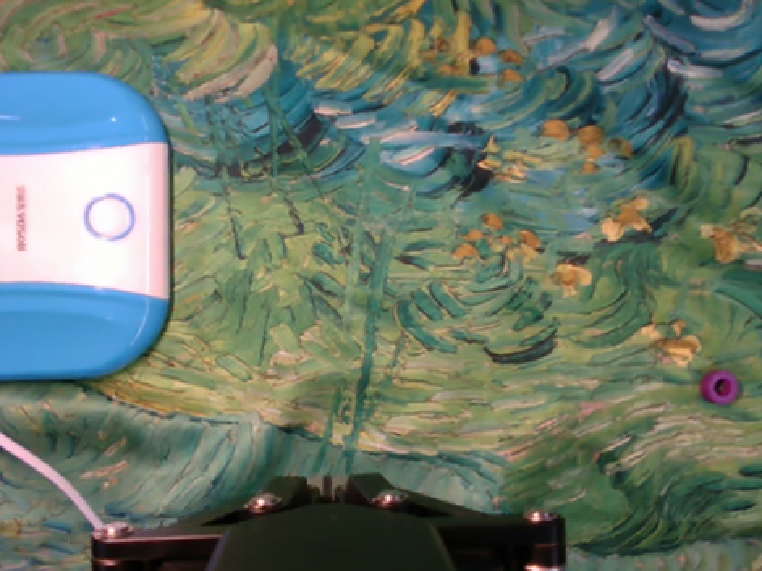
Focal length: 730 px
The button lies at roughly 40.1 cm from the camera.
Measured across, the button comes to 2.6 cm.
